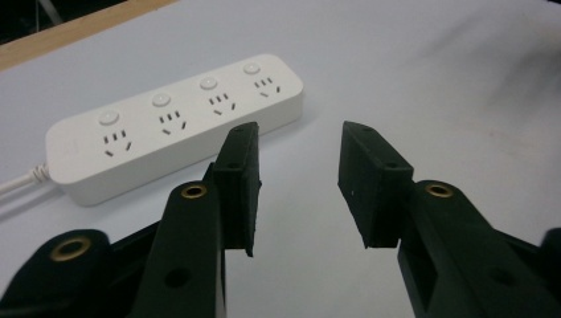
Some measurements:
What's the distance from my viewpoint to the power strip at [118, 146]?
That's 21.2 centimetres.
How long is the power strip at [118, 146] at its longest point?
20.0 centimetres, roughly.
